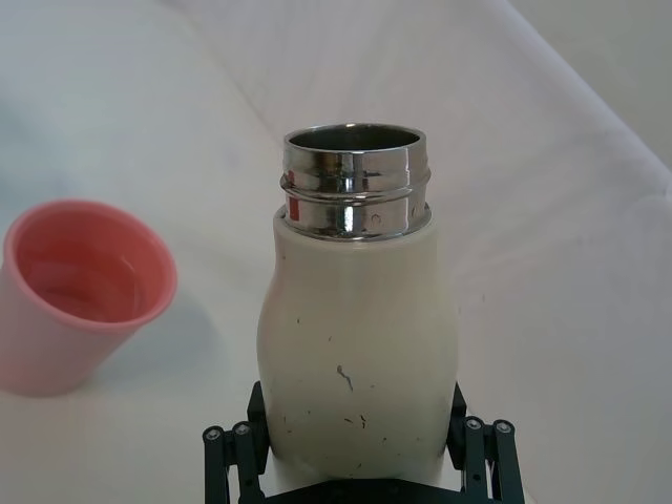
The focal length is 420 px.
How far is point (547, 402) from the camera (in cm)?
43.0
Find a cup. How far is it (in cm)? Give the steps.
Position in the image: (87, 273)
Endpoints: (88, 202), (88, 376)
Size in the image = 376 − 202 = 174 px
Physical size ≈ 8.5 cm
Distance from the camera = focal length × physical size ÷ size in the image = 420 × 8.5 ÷ 174 = 20.5 cm
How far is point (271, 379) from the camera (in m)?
0.131
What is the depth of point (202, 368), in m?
0.275
